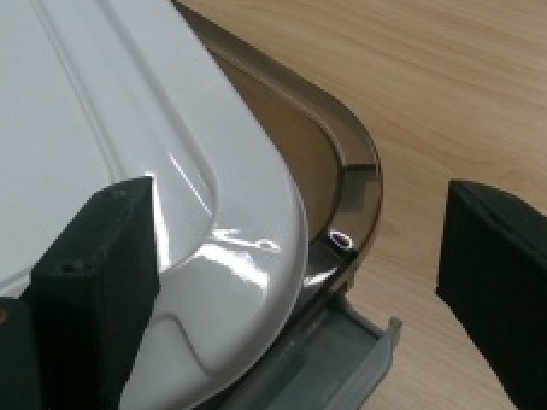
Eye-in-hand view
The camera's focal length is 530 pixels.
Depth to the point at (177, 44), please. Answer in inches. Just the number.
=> 6.5
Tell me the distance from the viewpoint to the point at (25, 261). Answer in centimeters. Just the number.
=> 14.0
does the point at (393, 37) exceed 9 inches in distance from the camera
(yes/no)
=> yes
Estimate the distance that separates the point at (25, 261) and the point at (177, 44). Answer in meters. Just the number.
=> 0.079
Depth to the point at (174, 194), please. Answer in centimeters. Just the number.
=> 13.5
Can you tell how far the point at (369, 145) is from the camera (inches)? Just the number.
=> 5.4
